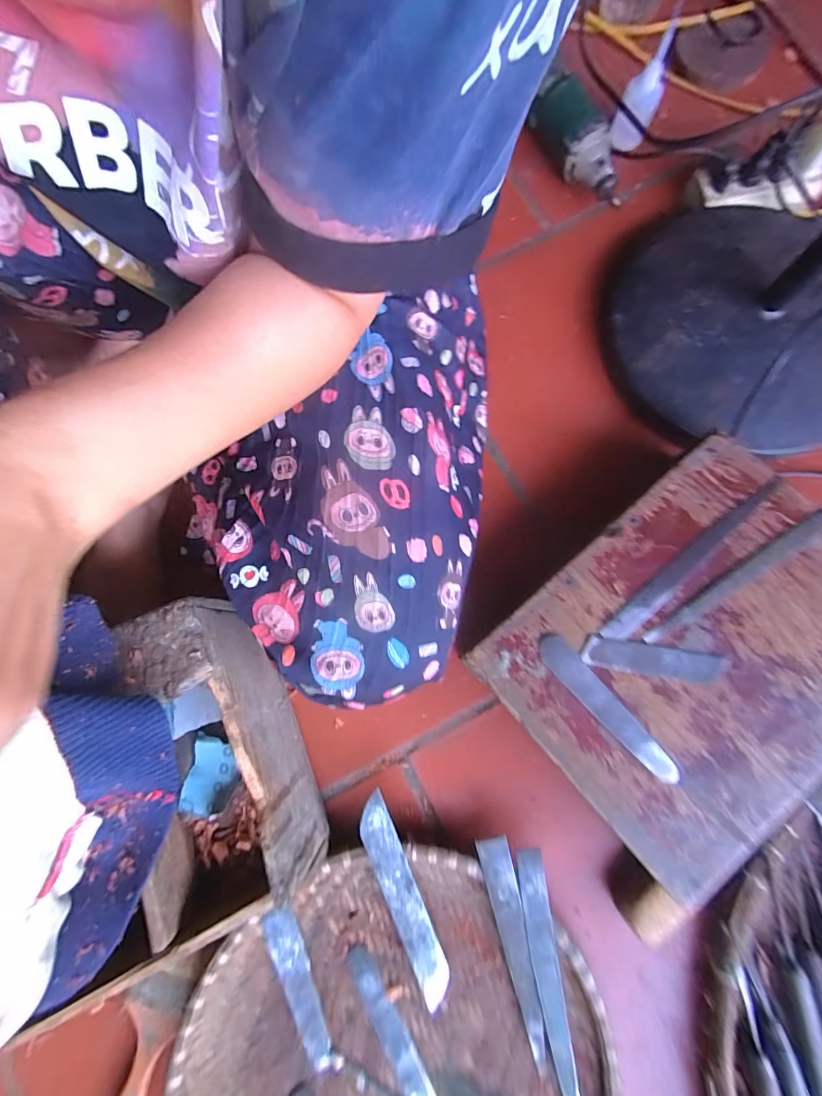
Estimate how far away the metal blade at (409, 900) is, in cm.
34.7
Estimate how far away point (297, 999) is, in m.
0.343
